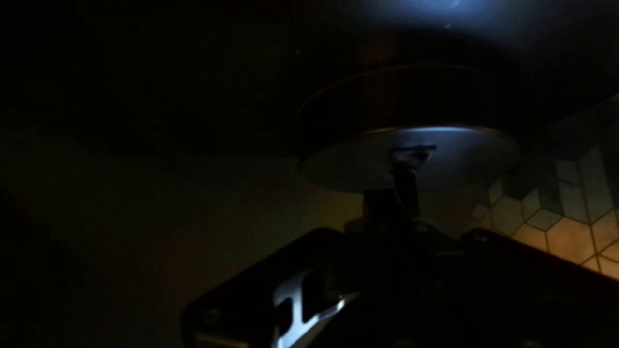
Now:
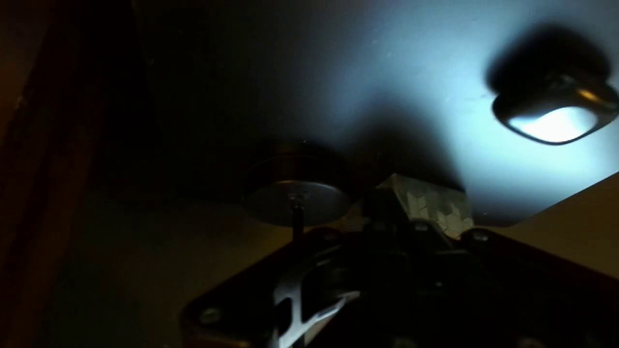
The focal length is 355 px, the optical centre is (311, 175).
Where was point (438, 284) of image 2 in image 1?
on the gripper
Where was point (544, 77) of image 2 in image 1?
out of view
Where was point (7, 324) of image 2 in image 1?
out of view
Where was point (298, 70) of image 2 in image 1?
out of view
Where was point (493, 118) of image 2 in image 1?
out of view
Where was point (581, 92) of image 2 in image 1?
out of view
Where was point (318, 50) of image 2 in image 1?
out of view
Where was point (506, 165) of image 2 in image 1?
out of view
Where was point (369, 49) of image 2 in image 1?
out of view
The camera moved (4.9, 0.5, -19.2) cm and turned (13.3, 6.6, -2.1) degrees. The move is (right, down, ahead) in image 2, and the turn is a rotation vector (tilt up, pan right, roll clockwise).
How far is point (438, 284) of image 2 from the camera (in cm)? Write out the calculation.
Match in image 1: it moves with the camera, so can't triangulate
Estimated depth ≈ 9.9 cm
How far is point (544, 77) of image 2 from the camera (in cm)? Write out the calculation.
Match in image 1: out of view, so can't triangulate
Estimated depth ≈ 24.3 cm
